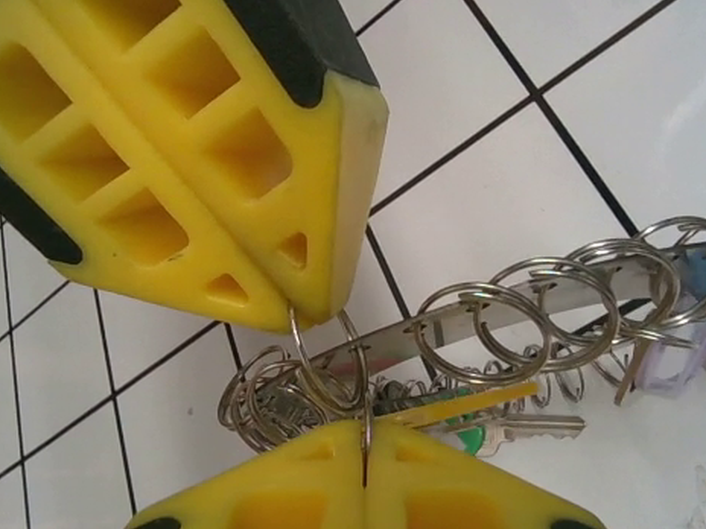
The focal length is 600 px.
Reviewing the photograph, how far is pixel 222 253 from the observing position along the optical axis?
0.290 feet

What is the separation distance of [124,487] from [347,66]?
1.112 ft

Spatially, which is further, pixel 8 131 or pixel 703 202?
pixel 703 202

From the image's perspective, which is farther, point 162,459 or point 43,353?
point 43,353

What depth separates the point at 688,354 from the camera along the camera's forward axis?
20.0cm

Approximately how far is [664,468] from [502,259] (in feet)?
0.318

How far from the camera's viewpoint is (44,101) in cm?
8.6

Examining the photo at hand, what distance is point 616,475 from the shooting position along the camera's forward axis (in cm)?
21.6

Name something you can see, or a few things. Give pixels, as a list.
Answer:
- keyring [589, 307]

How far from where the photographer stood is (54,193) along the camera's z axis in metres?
0.086

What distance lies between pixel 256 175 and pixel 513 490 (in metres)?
0.054

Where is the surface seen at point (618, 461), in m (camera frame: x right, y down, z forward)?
(0.095, 0.070, 0.217)

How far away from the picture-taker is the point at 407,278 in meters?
0.280

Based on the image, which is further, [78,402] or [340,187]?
[78,402]

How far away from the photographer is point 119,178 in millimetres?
84

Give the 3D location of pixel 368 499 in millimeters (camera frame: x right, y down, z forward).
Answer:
(2, 27, 69)

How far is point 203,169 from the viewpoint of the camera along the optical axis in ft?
0.269

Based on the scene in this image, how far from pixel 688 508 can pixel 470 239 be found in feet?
0.418
